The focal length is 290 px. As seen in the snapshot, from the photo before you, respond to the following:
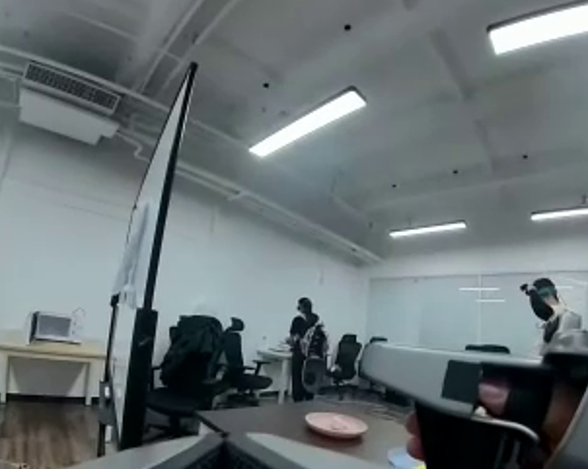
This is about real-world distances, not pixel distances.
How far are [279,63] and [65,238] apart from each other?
114.03 inches

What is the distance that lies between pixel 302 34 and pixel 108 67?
77.03 inches

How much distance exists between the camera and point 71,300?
2425 mm

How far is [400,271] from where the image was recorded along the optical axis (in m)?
6.277

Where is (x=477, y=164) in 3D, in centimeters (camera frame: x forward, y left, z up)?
(452.9, -291.0, 116.0)

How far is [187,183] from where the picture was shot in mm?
3743

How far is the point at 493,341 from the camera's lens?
4.612m

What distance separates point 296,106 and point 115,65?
6.858 ft

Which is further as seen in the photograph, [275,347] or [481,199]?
[481,199]

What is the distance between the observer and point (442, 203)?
19.039ft

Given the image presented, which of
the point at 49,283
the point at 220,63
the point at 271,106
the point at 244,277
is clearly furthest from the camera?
the point at 244,277

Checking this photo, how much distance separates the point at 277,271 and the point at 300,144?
197.8 centimetres

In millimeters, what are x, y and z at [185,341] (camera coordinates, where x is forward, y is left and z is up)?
(2275, 911, -912)

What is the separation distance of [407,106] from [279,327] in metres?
3.609

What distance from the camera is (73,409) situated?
2.033 metres

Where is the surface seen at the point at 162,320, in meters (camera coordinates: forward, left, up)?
(3.142, 1.550, -1.003)

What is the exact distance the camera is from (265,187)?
4.681 m

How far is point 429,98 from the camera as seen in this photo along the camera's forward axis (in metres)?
3.384

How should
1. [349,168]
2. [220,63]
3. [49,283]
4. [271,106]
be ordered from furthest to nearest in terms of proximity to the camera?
1. [349,168]
2. [271,106]
3. [220,63]
4. [49,283]

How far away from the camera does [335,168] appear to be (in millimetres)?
5018

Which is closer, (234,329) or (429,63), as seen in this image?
(429,63)

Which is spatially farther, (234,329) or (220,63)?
(234,329)

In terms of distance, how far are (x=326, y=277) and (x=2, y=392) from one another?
532.9 centimetres
